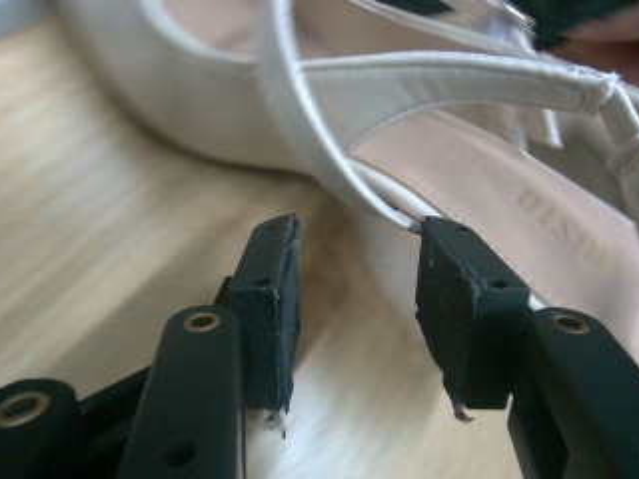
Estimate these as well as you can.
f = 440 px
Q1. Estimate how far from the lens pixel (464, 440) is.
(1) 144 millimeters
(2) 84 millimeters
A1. 1

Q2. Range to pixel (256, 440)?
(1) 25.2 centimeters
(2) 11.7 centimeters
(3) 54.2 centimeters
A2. 2

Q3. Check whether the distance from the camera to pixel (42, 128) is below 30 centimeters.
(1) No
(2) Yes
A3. 2

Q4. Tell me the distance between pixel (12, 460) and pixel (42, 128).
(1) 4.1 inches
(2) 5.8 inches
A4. 1

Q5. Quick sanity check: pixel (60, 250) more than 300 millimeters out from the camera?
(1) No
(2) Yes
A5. 1

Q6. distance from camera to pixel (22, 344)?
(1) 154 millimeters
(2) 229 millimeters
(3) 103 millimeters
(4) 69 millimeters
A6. 3

